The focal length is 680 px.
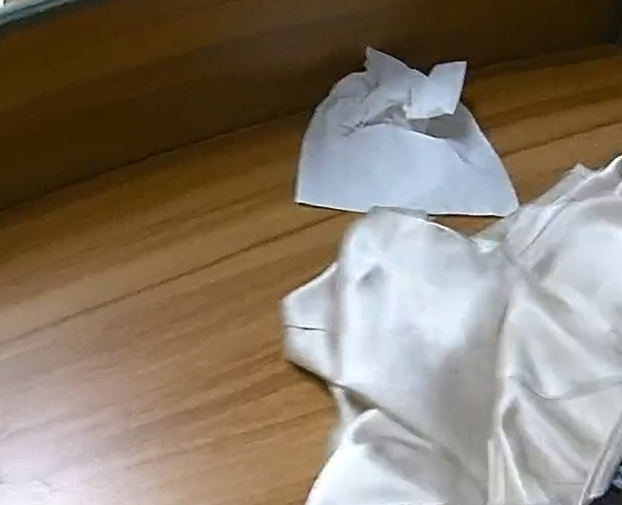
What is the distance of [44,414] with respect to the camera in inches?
12.17

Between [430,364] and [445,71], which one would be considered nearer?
[430,364]

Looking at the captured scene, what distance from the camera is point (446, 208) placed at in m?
0.40

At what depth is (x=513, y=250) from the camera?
1.275ft

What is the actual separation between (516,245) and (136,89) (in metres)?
0.24

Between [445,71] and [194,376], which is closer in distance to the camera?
[194,376]

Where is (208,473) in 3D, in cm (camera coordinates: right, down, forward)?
(-4.6, 10.2, 29.7)

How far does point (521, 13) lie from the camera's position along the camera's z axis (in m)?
0.46

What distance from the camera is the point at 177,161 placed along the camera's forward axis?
0.41m

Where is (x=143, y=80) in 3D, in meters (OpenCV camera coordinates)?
(-0.094, -0.101, 0.373)

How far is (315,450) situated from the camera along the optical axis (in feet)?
1.01

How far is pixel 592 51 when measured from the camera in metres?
0.52

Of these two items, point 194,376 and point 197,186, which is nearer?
point 194,376

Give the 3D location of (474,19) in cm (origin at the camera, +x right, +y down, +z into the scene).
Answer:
(11.7, -16.5, 44.8)

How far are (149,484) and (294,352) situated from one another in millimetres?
98

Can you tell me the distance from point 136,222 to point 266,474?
0.17 meters

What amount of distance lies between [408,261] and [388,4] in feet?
0.55

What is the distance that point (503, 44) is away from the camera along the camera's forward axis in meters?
0.48

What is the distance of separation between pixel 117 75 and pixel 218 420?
19.9 centimetres

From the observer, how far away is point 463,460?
31.8 centimetres

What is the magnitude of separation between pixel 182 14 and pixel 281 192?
0.395ft
